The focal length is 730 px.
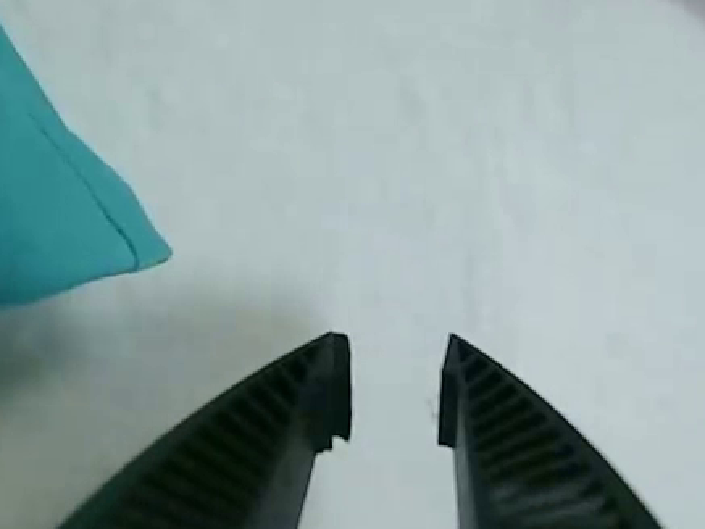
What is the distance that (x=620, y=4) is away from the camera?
0.630ft

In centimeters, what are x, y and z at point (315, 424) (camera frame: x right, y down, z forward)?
(-0.6, 2.6, 11.8)

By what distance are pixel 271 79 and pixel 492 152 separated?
5.5 cm

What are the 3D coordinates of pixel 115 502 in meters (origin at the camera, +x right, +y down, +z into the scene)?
(-0.029, 0.029, 0.091)

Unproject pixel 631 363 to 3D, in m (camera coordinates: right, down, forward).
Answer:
(0.066, 0.024, 0.170)

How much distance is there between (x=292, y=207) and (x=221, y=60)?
0.121 feet

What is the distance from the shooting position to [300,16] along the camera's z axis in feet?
0.561

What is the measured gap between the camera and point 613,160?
18.1 centimetres

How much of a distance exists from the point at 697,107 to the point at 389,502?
0.131 meters

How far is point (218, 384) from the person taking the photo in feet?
0.488

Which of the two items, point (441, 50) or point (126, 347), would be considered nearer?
point (126, 347)

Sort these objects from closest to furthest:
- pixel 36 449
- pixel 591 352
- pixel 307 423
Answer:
pixel 307 423 → pixel 36 449 → pixel 591 352

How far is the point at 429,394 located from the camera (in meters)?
0.157

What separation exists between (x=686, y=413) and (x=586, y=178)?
61 millimetres

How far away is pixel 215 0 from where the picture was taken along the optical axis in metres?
0.167

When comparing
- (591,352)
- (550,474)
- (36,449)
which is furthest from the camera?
(591,352)

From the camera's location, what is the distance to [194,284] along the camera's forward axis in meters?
0.152

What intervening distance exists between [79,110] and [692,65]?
0.510 feet

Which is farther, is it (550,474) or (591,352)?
(591,352)

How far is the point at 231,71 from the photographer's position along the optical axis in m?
0.164

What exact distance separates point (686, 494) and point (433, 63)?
0.117 meters

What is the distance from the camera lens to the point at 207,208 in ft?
0.512
